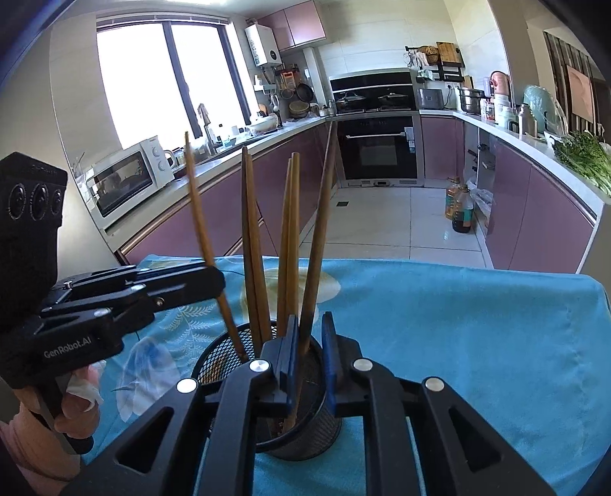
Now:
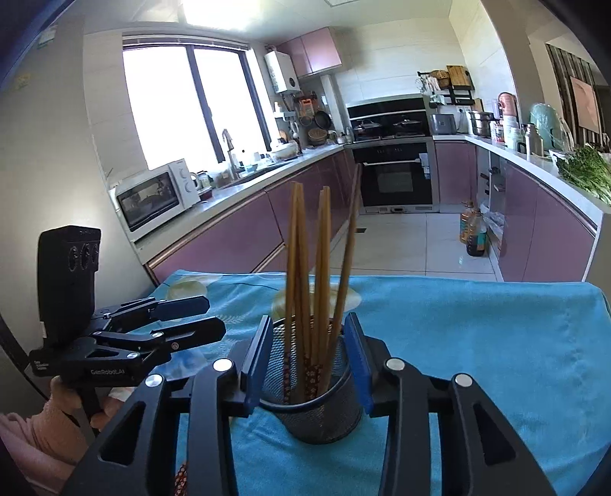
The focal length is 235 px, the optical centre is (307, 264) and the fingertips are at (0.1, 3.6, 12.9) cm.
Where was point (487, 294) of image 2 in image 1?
[483, 284]
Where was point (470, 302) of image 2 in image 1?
[464, 293]
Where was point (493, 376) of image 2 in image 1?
[489, 383]
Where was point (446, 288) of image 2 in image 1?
[438, 275]
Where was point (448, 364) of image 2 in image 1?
[441, 366]
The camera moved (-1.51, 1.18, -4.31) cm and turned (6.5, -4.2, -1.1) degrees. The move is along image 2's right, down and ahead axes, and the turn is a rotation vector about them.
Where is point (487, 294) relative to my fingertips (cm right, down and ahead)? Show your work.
Same point in image 1: (483, 284)
Lens distortion: too large to triangulate
Depth ≈ 23.9 cm
Right of the camera ≈ 23.6 cm
Down from the camera ≈ 4.0 cm
From the fingertips = (right, down, depth) − fingertips = (23.6, 4.0, 23.9) − (0.1, 3.6, 12.9) = (23.5, 0.4, 11.0) cm
Is that point where the fingertips would close? no
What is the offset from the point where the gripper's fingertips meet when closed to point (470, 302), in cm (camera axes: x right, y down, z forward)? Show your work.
Same point in image 1: (464, 293)
Lens distortion: too large to triangulate
Depth ≈ 24.3 cm
Right of the camera ≈ 20.8 cm
Down from the camera ≈ 4.9 cm
From the fingertips = (right, down, depth) − fingertips = (20.8, 4.9, 24.3) − (0.1, 3.6, 12.9) = (20.7, 1.3, 11.4) cm
Is that point where the fingertips would close? no
